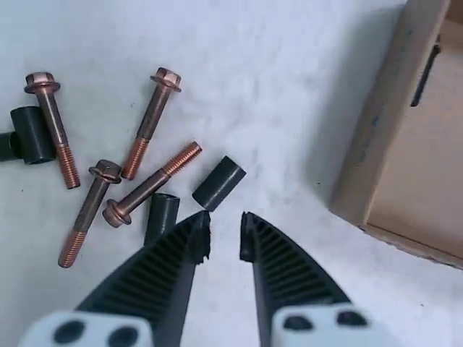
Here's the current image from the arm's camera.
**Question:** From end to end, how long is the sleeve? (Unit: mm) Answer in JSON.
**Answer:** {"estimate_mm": 36}

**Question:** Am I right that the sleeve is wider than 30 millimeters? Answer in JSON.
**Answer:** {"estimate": false}

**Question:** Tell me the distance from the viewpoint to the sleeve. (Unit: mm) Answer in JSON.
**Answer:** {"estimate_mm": 207}

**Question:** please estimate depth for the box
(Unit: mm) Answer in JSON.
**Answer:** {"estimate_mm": 202}

